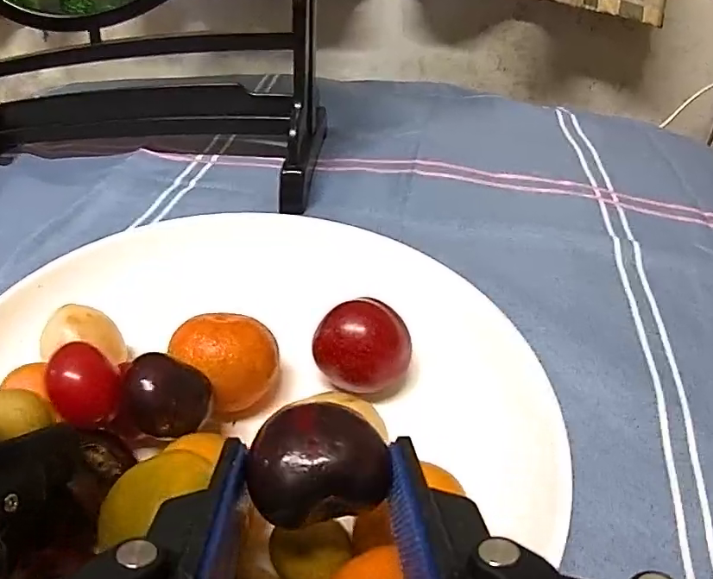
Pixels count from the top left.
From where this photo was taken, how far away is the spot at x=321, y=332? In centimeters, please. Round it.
21 centimeters or so.

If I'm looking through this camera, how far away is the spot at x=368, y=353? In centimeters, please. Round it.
Estimated at 20 centimeters.

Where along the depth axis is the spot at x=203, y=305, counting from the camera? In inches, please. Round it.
It's about 10 inches away.

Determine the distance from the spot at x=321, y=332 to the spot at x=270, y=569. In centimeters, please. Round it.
Just about 10 centimeters.

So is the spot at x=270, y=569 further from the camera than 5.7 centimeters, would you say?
Yes

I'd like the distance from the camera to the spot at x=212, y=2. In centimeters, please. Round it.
Looks like 92 centimeters.

